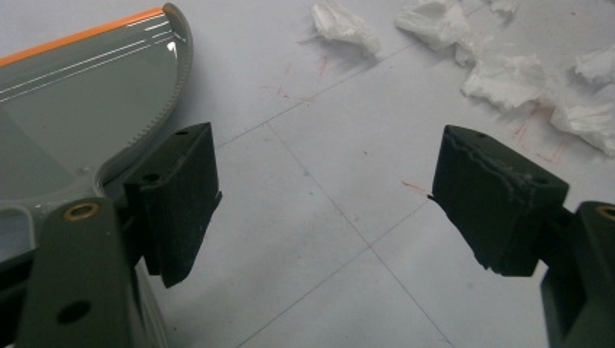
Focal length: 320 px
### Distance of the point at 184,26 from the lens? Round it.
around 19 centimetres

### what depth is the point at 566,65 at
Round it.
around 22 centimetres

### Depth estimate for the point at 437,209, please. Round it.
around 16 centimetres

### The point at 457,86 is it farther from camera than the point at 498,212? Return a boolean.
true

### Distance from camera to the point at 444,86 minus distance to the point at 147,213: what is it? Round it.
around 13 centimetres

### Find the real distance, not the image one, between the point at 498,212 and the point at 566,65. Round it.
around 21 centimetres

